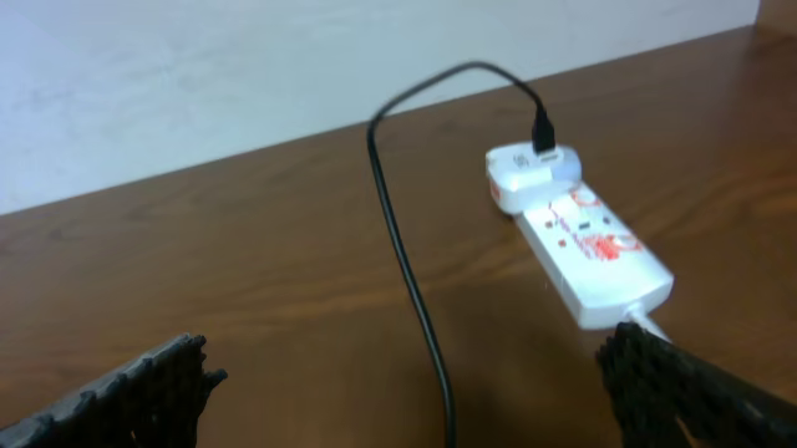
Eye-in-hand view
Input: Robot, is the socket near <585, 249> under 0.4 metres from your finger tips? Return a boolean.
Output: True
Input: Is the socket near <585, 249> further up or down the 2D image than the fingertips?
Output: Up
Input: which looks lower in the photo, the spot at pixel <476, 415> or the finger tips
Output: The spot at pixel <476, 415>
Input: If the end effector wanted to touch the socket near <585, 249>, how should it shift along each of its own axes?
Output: Right: 0.131 metres, down: 0.062 metres, forward: 0.175 metres
